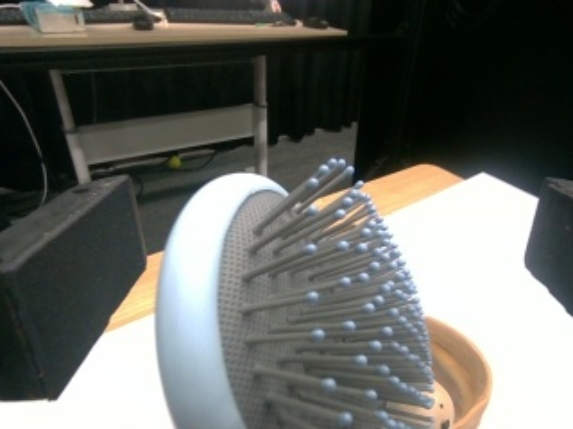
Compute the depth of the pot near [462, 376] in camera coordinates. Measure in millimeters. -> Close to 206mm.
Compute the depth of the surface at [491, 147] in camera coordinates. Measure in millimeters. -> Close to 1290mm.
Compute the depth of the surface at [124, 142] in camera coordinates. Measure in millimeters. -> Close to 1555mm.
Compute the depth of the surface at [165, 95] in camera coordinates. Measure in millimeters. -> Close to 1598mm.
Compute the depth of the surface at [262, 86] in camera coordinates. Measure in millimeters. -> Close to 1666mm.
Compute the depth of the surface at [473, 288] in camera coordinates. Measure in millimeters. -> Close to 351mm.
